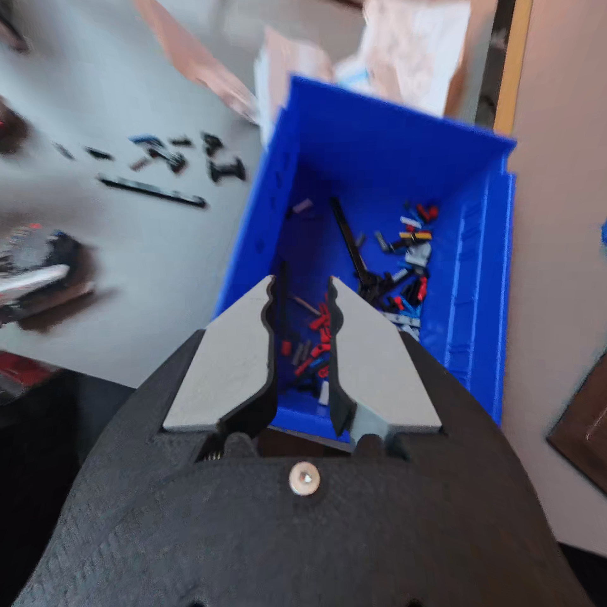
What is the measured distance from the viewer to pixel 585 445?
0.212 metres

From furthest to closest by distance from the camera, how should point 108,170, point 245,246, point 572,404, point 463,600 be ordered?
point 108,170
point 572,404
point 245,246
point 463,600

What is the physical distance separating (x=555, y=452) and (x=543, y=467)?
1.7 centimetres

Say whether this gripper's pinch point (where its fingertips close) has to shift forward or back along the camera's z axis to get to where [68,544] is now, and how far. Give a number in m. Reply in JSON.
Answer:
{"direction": "back", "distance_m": 0.108}

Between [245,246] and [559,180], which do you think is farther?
[559,180]

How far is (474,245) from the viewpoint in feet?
0.795

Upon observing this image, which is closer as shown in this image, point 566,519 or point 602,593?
point 566,519

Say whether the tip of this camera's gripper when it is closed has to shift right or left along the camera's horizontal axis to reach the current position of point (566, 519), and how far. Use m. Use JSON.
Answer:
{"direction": "right", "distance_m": 0.209}

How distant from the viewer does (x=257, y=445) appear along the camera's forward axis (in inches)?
10.53

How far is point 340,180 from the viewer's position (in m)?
0.314

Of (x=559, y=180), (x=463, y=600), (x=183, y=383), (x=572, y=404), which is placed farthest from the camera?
(x=559, y=180)

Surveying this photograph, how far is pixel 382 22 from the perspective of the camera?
35.9cm

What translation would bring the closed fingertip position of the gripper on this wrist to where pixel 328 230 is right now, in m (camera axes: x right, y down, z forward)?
(0.030, -0.073, 0.152)

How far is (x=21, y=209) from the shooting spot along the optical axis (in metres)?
0.278

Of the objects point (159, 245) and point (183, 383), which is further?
point (159, 245)

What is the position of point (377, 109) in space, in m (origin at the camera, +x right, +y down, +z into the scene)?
(0.066, -0.174, 0.229)

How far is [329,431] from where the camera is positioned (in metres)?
0.213

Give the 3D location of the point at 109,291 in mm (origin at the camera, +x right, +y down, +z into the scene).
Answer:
(-206, -13, 271)

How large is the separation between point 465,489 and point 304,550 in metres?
0.034

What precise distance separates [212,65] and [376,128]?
20.4 cm

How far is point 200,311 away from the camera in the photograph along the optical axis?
27.6 centimetres

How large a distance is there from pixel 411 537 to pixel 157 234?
12.88 inches

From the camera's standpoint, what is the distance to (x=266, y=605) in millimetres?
36

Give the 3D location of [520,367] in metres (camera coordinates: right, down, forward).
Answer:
(0.194, 0.057, 0.227)

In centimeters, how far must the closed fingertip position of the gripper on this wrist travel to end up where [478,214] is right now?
20.8

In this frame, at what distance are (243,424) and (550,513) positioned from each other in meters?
0.285

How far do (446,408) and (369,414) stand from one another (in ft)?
0.068
